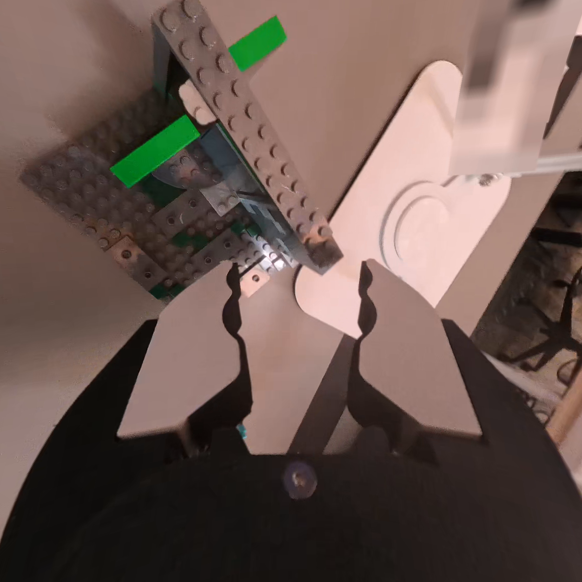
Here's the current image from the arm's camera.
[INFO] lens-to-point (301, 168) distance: 20cm
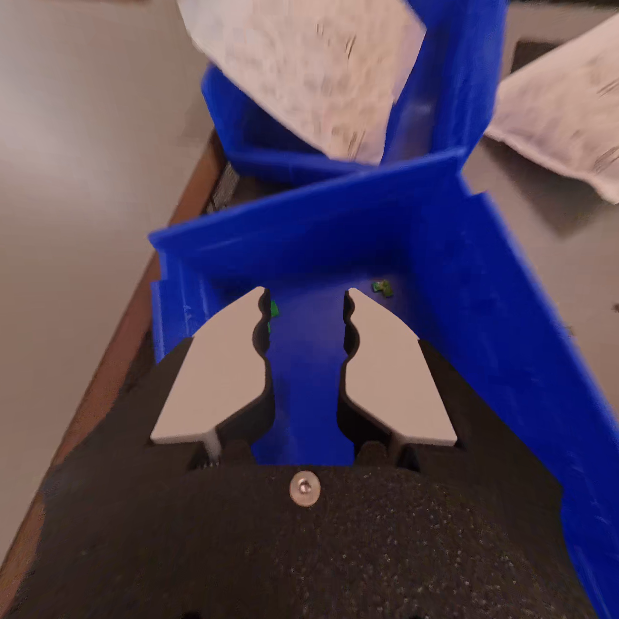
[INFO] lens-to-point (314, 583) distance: 4cm
